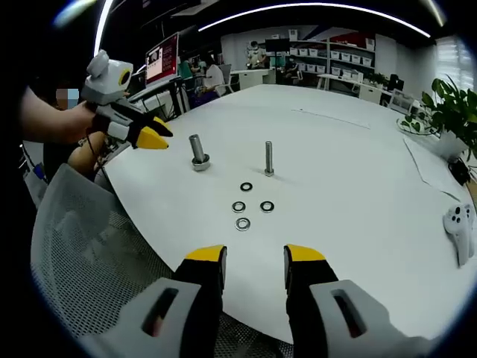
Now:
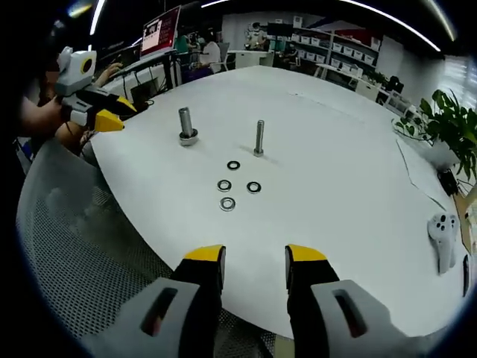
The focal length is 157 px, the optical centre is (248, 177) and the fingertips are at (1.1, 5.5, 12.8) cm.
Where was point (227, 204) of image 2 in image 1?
[242, 224]
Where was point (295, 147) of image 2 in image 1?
[304, 163]
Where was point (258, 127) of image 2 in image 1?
[267, 147]
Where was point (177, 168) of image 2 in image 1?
[191, 193]
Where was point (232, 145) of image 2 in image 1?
[244, 167]
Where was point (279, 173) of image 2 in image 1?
[291, 190]
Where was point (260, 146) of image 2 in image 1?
[270, 166]
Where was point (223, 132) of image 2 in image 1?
[233, 155]
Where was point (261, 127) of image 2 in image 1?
[270, 148]
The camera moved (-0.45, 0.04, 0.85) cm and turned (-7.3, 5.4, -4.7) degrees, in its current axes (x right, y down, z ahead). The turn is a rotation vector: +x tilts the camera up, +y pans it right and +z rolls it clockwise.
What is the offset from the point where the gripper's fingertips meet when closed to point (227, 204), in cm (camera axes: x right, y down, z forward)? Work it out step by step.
In image 1: (242, 224)
Lens distortion: small
Without the rotation = (242, 224) rotated by (7.3, -5.4, 4.7) degrees = (225, 202)
Parallax in x = 225 − 227 = -2 px, too small to triangulate
Estimated depth ≈ 19.4 cm
Right of the camera = (x − centre x) × depth / focal length = (227 − 248) × 19.4 / 157 = -2.6 cm
Down from the camera = (y − centre y) × depth / focal length = (204 − 177) × 19.4 / 157 = 3.3 cm
From the fingertips = (right, down, depth) − fingertips = (-2.6, 3.3, 19.4) − (1.1, 5.5, 12.8) = (-3.7, -2.2, 6.6) cm
Would closing now pinch that exact spot? no
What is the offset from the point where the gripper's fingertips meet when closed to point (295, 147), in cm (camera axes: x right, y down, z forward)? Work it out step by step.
In image 1: (304, 163)
Lens distortion: small
Without the rotation = (304, 163) rotated by (7.3, -5.4, 4.7) degrees = (290, 147)
Parallax in x = 290 − 295 = -5 px, too small to triangulate
Estimated depth ≈ 27.7 cm
Right of the camera ≈ 8.6 cm
Down from the camera ≈ -5.5 cm
From the fingertips = (right, down, depth) − fingertips = (8.6, -5.5, 27.7) − (1.1, 5.5, 12.8) = (7.5, -11.0, 14.9) cm
Would closing now pinch that exact spot? no
